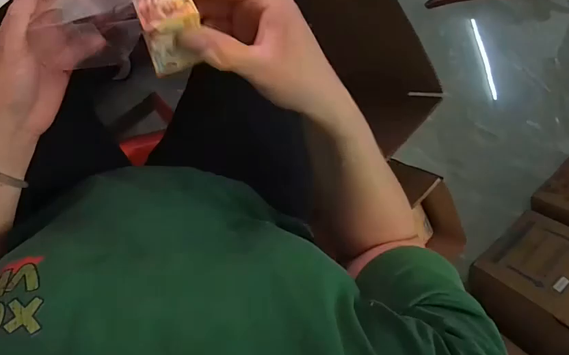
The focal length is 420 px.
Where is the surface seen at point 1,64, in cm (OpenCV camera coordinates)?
(-19.9, -8.2, 24.4)

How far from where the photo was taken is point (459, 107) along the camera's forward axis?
1.288 metres

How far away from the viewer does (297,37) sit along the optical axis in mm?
272

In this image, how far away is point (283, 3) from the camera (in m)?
0.265

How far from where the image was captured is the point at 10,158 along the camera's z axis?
0.917 ft

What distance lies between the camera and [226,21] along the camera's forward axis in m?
0.293

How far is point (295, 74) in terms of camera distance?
0.273 metres

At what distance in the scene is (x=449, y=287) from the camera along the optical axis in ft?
1.024

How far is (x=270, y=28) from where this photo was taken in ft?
0.858

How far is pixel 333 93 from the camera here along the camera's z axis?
0.985 feet
